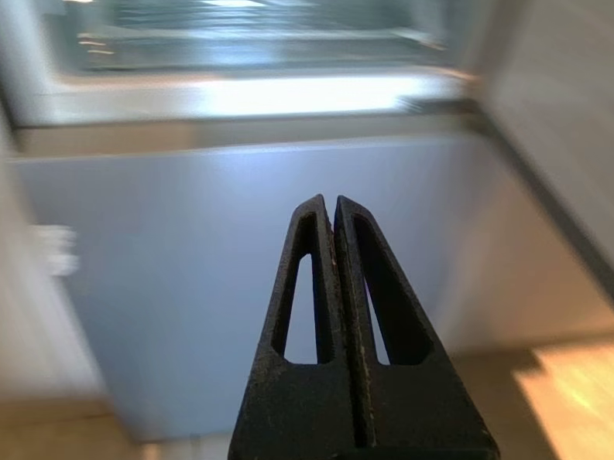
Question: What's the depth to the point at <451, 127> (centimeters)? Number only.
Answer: 63.8

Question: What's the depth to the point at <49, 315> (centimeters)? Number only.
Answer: 84.1

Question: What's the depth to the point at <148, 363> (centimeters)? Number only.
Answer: 84.8

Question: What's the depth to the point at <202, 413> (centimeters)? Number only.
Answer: 100.8

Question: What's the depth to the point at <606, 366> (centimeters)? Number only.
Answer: 126.5

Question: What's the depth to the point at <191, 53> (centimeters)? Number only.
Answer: 61.0

